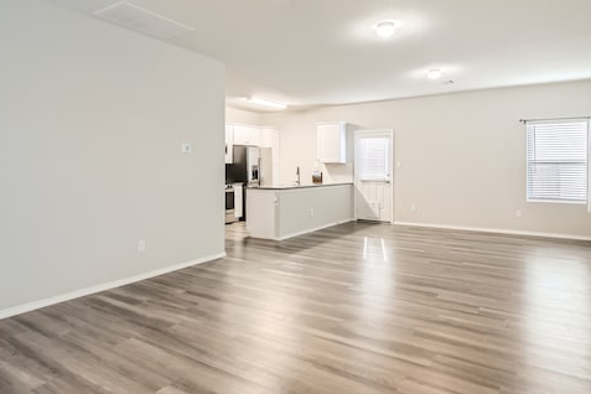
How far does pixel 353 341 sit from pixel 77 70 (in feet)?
11.5

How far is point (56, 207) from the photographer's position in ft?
11.4

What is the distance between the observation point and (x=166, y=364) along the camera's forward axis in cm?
241

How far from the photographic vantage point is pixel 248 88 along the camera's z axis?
6721mm

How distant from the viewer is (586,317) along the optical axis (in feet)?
9.89

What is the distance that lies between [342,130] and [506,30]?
15.1ft

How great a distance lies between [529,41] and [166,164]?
457cm

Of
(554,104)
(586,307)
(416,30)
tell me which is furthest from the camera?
(554,104)

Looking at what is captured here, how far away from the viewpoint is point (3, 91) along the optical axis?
3098 mm

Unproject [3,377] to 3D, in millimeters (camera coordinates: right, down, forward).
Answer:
(-1740, 1067, 2315)

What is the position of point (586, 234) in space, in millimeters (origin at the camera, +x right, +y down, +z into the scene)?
(4977, 635, 6212)

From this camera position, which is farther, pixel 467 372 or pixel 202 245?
pixel 202 245

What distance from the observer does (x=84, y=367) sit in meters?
2.40

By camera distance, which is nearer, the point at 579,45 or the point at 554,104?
the point at 579,45

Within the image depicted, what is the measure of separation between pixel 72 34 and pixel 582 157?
7.67 m

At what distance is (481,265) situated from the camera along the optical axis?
465cm

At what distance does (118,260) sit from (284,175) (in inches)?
233

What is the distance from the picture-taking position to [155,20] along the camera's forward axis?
3.65 m

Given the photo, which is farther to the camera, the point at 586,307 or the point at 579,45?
the point at 579,45

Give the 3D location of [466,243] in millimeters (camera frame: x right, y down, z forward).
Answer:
(2791, 745, 5987)

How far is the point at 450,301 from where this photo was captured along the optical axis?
3421mm

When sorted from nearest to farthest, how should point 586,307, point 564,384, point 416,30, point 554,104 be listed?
point 564,384 → point 586,307 → point 416,30 → point 554,104

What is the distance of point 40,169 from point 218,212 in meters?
2.26
